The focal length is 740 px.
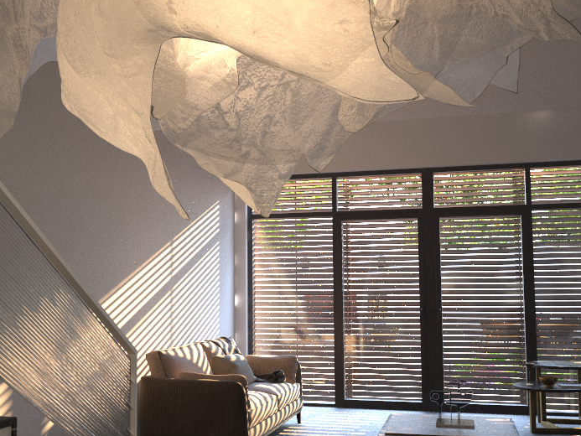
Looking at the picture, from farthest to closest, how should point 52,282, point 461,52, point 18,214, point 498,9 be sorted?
point 52,282, point 18,214, point 461,52, point 498,9

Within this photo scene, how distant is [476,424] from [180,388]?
244cm

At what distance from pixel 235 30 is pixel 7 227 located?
2583mm

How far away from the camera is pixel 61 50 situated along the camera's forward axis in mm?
768

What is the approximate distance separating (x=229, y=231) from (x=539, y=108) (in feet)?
12.7

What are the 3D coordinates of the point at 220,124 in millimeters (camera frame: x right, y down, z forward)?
(-96, -127, 1008)

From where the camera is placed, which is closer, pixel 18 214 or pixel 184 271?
pixel 18 214

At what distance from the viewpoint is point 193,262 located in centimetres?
797

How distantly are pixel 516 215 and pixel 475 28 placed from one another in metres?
8.29

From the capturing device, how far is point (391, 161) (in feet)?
30.1

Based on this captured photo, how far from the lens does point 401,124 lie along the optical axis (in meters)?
9.20

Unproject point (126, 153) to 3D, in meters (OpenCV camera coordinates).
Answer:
(-1.43, -0.57, 6.41)

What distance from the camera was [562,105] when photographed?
8.32 m

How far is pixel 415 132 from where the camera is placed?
30.0 ft

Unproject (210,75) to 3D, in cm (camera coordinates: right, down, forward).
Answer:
(-10, -18, 96)

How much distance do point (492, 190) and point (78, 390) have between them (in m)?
6.58

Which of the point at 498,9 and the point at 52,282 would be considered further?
the point at 52,282

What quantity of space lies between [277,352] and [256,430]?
3263 mm

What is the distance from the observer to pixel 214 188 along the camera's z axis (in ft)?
28.7

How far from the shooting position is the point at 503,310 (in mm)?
8889

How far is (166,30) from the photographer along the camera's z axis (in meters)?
0.71

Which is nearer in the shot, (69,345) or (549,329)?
(69,345)

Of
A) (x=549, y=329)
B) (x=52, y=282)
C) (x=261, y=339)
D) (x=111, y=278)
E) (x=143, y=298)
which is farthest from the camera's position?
(x=261, y=339)
